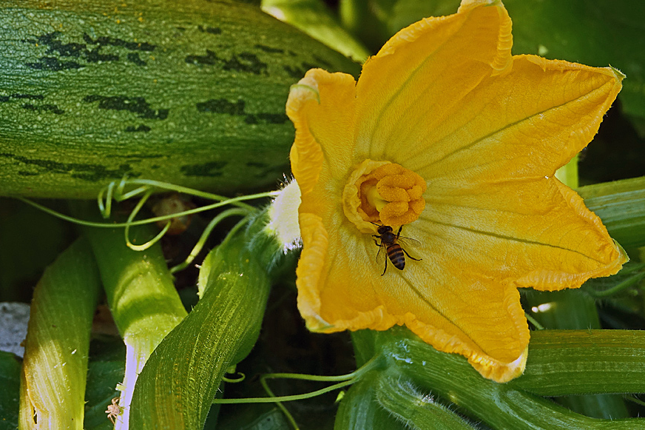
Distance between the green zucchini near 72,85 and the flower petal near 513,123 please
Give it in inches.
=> 7.2
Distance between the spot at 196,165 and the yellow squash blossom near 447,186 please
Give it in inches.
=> 4.8
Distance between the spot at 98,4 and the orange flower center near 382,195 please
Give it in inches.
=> 6.4
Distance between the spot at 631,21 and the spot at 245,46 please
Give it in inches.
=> 8.6
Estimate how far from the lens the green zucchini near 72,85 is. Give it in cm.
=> 54.3
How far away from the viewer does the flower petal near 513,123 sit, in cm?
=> 48.9
